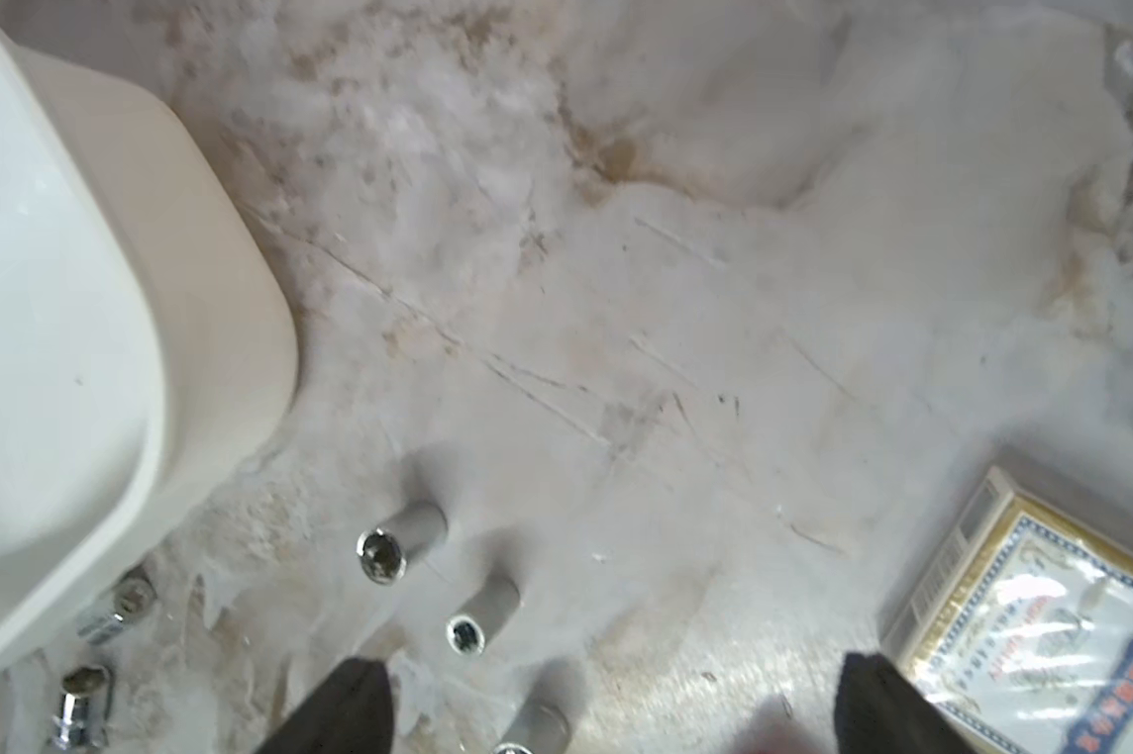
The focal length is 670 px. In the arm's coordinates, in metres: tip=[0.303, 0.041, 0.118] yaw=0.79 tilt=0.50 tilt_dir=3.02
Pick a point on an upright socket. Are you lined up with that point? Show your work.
Upright socket: pixel (528, 749)
Where the gripper would land: (738, 468)
Offset right in the image ≈ -0.059 m
Offset up in the image ≈ -0.082 m
Image right, in the arm's axes = (cos(yaw), sin(yaw)) = (cos(0.79), sin(0.79)) = (0.704, 0.710)
Image up, in the arm's axes = (-sin(yaw), cos(yaw)) = (-0.710, 0.704)
Move = offset right · image right + offset up · image up = -0.059 · (0.704, 0.710) + (-0.082) · (-0.710, 0.704) = (0.017, -0.100) m
Target = tip + move = (0.303, 0.041) + (0.017, -0.100) = (0.320, -0.059) m
Length of the move = √(0.017² + (-0.100)²) = 0.101 m
Lined up (within 0.02 m)? 0.101 ≥ 0.02, so no
